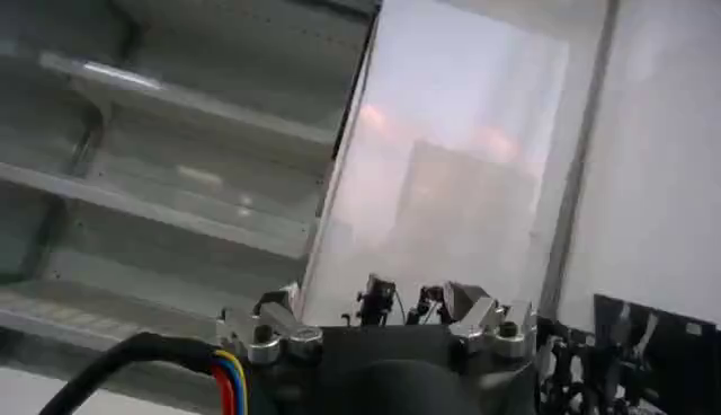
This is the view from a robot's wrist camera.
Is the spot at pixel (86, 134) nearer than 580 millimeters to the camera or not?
No.
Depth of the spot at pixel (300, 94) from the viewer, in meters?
About 1.512 meters.
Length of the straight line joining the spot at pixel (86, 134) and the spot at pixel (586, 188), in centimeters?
About 213.9 centimeters.
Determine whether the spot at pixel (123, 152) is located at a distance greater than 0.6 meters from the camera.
Yes.
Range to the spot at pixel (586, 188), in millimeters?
About 1782 millimeters.
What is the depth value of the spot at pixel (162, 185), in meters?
About 1.408 meters.
